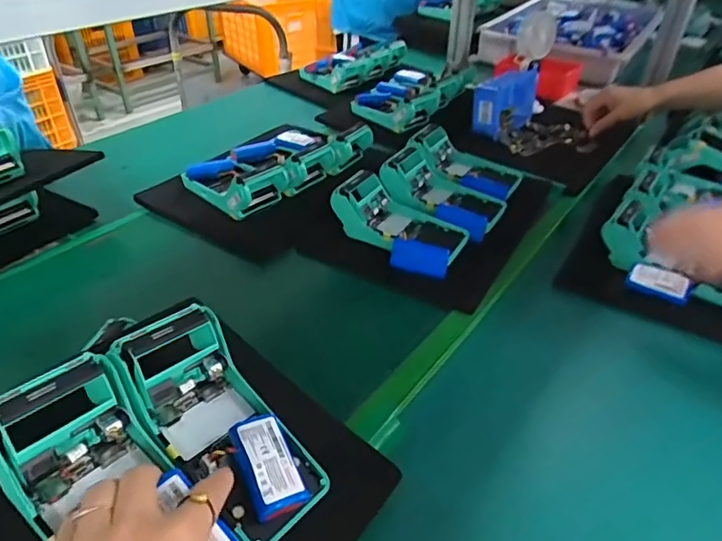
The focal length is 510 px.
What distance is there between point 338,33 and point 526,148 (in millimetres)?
990

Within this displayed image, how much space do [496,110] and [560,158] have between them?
0.144m

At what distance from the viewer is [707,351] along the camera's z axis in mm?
553

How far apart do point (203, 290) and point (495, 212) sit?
1.326ft

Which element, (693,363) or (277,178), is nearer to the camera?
(693,363)

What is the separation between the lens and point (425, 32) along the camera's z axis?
1395 millimetres

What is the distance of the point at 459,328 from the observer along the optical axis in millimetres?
555

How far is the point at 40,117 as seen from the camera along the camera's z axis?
1.901m

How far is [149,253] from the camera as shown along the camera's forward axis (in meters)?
0.654

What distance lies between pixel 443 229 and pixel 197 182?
35.1 centimetres

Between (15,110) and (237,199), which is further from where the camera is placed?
(15,110)

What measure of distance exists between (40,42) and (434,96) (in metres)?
1.554

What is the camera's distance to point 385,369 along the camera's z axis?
558 millimetres

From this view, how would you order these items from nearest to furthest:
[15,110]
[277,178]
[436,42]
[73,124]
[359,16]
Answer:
[277,178]
[15,110]
[436,42]
[359,16]
[73,124]

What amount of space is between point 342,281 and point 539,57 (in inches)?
25.60

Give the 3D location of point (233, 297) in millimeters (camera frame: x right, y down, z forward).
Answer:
(-156, 33, 625)

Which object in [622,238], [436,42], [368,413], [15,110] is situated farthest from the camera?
[436,42]

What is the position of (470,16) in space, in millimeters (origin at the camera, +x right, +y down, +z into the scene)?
(247, -573, 1150)

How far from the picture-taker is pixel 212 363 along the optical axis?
39.1 centimetres

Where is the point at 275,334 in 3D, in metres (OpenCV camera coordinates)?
(-0.101, 0.075, 0.603)

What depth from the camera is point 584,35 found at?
1.222 m

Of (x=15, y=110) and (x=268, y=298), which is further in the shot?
(x=15, y=110)

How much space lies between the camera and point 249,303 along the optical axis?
0.621 metres
